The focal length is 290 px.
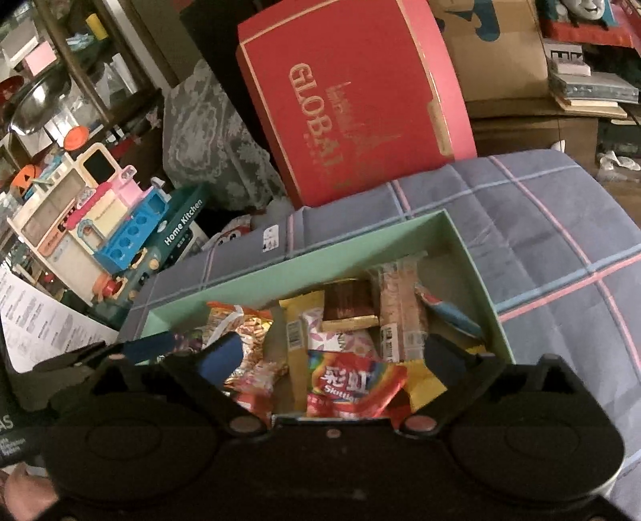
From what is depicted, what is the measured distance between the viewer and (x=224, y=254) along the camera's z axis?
45.9cm

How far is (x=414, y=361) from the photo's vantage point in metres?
0.205

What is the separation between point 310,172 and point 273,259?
0.593 ft

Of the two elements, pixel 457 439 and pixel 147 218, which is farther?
pixel 147 218

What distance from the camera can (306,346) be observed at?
266 mm

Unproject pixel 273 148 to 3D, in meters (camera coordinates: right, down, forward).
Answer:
(-0.107, -0.211, 0.513)

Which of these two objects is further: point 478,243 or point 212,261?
point 212,261

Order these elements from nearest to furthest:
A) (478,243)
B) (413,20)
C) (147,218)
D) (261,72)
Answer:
1. (478,243)
2. (413,20)
3. (261,72)
4. (147,218)

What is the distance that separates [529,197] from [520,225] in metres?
0.055

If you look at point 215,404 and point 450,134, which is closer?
point 215,404

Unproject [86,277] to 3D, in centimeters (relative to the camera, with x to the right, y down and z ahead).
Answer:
(-78.3, 4.4, 71.2)

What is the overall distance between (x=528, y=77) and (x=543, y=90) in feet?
0.133

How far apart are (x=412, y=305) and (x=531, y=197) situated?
216 mm

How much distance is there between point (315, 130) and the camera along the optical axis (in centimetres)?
45.5

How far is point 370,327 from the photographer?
0.256 meters

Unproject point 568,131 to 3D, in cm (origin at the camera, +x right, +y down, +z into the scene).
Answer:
(44.1, -24.6, 38.3)

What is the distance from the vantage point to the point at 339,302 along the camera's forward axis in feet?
0.899

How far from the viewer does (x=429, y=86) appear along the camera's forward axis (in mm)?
373

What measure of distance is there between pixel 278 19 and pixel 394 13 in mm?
187

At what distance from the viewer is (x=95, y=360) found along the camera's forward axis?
154 millimetres

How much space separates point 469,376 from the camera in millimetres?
71

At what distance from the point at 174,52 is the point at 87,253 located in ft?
2.866

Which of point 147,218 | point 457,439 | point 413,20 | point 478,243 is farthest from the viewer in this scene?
point 147,218
